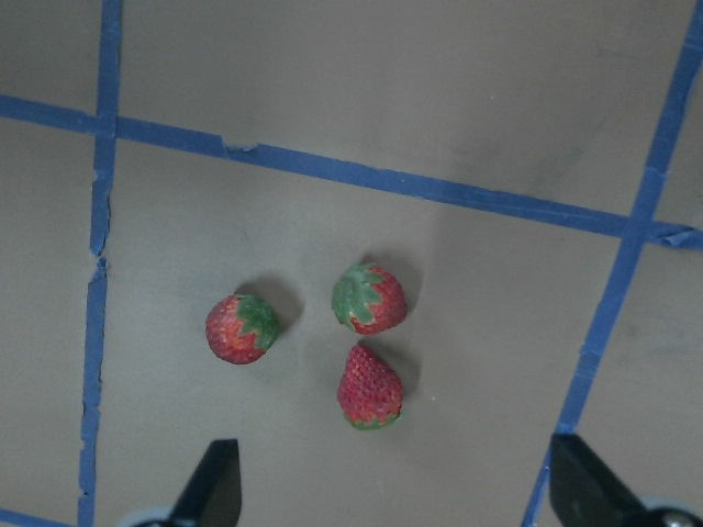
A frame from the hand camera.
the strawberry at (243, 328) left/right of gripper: left
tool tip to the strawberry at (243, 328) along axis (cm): 6.6
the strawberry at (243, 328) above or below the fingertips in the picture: above
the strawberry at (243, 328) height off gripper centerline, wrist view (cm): up: 2.3
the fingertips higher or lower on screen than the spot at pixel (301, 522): higher
